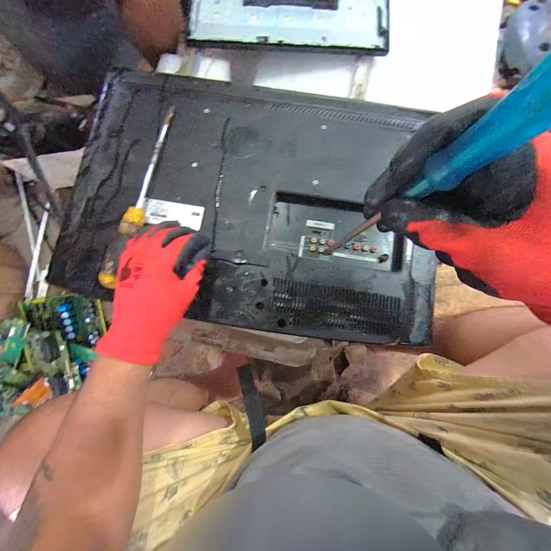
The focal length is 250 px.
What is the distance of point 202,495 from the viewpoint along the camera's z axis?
12.32 inches

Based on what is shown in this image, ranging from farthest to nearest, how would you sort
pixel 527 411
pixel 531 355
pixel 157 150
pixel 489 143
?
pixel 157 150 → pixel 531 355 → pixel 527 411 → pixel 489 143

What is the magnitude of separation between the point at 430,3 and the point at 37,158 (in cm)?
100.6

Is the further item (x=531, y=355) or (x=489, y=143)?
(x=531, y=355)

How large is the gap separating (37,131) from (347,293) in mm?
890

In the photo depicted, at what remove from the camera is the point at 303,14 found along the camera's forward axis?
523 millimetres

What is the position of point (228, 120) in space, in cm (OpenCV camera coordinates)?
(-8.0, -26.0, 41.4)

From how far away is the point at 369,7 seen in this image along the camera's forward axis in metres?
0.511

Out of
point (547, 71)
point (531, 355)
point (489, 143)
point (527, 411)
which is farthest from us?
point (531, 355)

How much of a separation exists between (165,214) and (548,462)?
0.572 meters

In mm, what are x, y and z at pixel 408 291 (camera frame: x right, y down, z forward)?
(199, 24, 368)

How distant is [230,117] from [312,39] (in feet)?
0.960

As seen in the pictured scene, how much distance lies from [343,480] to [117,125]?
1.935 feet

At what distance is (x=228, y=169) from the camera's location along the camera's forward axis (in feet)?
1.328

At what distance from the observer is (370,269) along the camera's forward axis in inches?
14.91

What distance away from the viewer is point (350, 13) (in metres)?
0.514

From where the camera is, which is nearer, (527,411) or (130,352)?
(130,352)

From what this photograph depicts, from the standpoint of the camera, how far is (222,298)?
35.9cm

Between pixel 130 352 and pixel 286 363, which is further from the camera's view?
pixel 286 363

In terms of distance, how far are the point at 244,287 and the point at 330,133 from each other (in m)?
0.291

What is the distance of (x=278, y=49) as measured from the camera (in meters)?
0.524

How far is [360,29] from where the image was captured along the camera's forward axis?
1.676ft

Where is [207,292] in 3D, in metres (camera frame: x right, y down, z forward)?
(-0.099, 0.024, 0.356)
